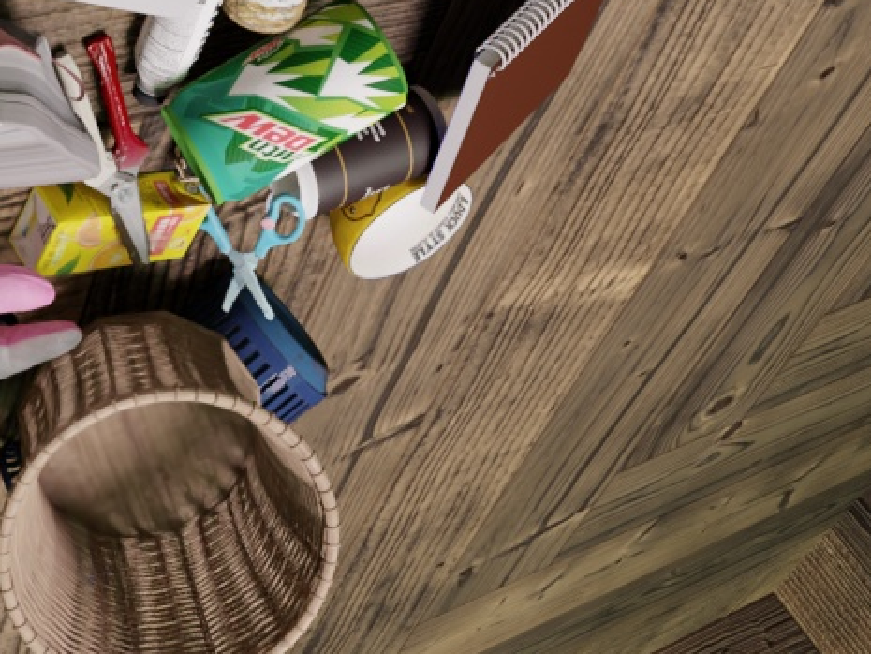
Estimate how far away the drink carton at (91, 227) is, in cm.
121.5
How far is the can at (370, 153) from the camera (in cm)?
128.3
